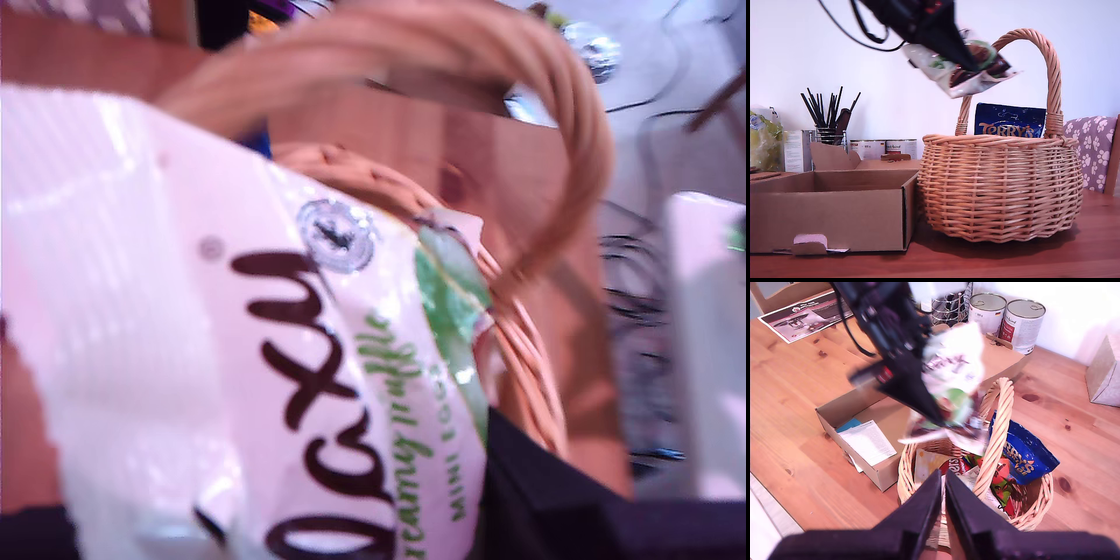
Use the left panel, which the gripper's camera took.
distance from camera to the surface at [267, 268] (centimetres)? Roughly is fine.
7 centimetres
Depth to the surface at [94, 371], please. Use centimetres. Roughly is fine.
6 centimetres
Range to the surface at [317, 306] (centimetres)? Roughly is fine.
7 centimetres
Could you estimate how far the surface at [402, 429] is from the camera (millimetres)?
75 millimetres
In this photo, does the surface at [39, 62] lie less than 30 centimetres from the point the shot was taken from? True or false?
false
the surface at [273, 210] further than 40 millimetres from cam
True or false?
true
